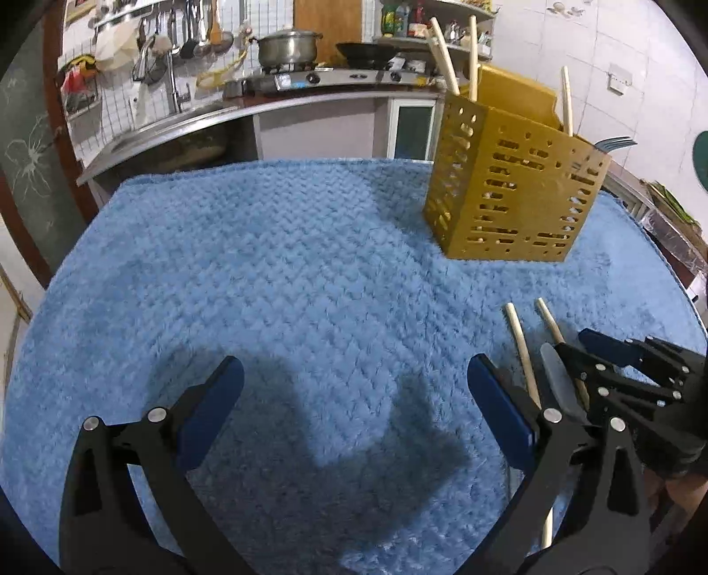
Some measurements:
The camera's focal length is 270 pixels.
### Distance from camera to the yellow slotted utensil holder at x=509, y=190: does it exceed 40 cm? Write 1 for yes and 0 for no. It may not be in the frame, in which case answer "n/a".
0

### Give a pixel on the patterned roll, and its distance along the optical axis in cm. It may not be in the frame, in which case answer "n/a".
n/a

### Point to the blue towel. It may not be in the frame, in which case answer "n/a".
x=287, y=266

### Do you have the sink in sight? Write 1 for yes and 0 for no.
1

### how far is the spot at x=494, y=140 from the spot at x=252, y=434 in real life
About 22.7 cm.

